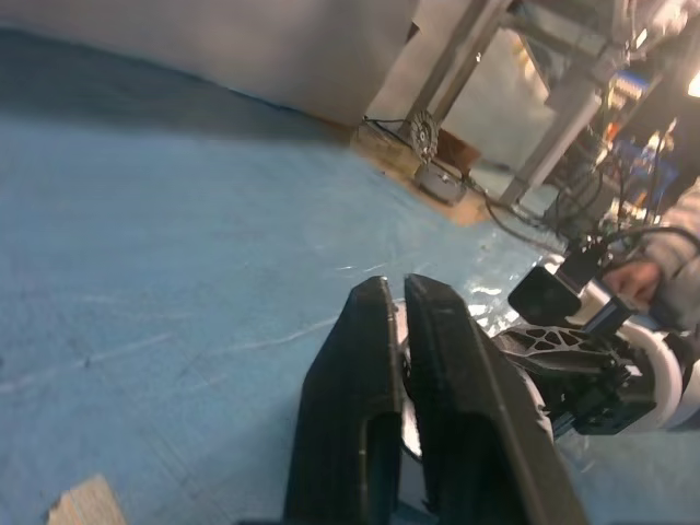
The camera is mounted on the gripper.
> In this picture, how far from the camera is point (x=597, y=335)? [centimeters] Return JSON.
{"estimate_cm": 24}
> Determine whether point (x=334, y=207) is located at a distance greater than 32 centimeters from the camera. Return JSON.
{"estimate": true}
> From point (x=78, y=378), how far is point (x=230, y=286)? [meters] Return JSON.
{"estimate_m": 0.10}
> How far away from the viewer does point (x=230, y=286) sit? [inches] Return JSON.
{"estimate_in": 10}
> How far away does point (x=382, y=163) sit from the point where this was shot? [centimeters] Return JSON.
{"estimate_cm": 76}
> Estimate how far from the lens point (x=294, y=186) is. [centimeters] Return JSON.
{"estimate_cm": 45}
